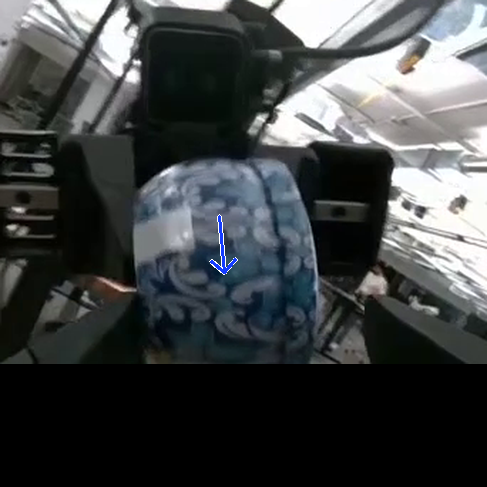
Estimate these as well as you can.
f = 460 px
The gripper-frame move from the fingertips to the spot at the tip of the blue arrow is 8 millimetres to the left, 12 millimetres up and 3 millimetres back.
